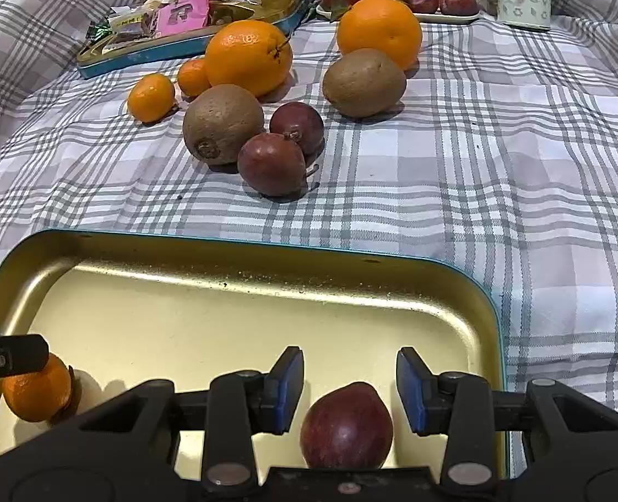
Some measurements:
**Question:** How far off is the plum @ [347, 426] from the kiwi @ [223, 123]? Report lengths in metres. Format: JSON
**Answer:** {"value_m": 0.190}

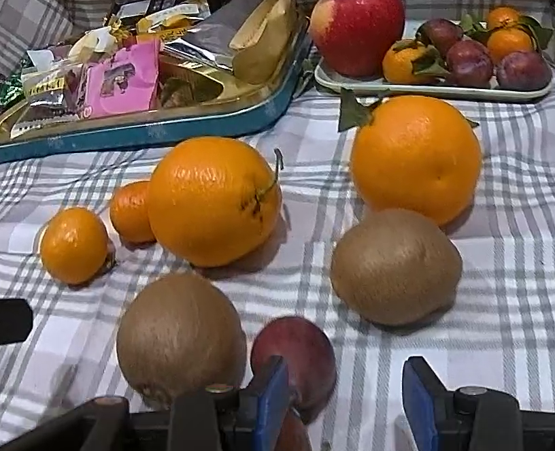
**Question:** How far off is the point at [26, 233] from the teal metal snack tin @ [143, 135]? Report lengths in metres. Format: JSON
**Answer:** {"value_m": 0.115}

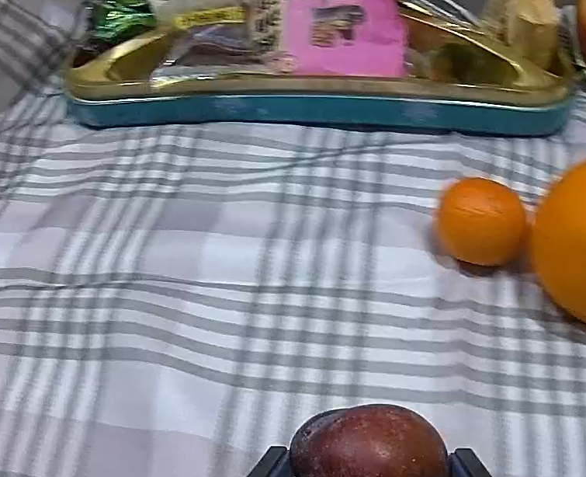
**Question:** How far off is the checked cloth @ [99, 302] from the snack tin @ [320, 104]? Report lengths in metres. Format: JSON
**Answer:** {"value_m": 0.149}

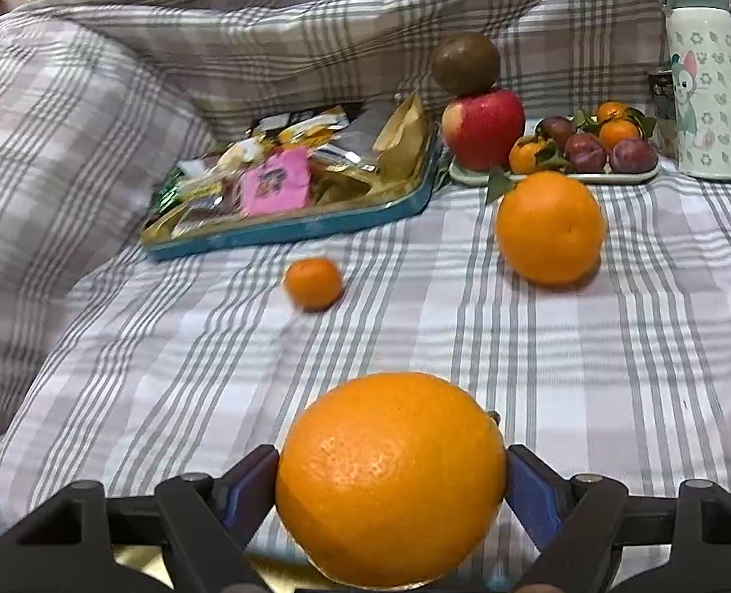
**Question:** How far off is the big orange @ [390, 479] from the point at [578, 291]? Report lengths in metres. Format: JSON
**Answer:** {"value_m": 0.230}

